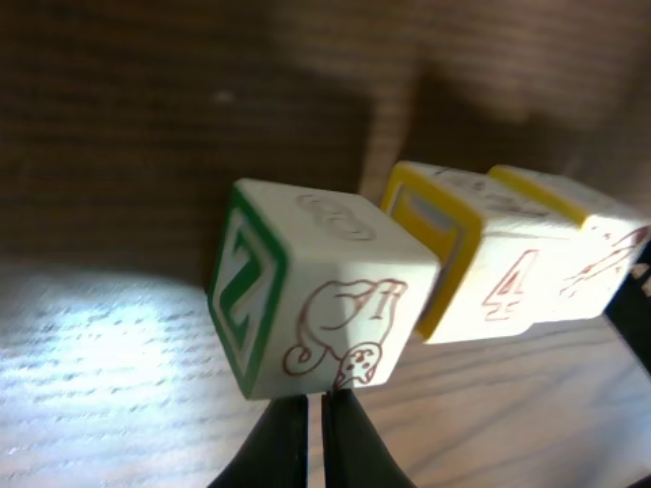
- Please report the distance between the lens and the point at (388, 435).
- 16.3cm
- Please report the distance between the lens and the point at (327, 68).
- 8.3cm
- Please report the distance between the lens and the point at (209, 266).
- 9.2cm
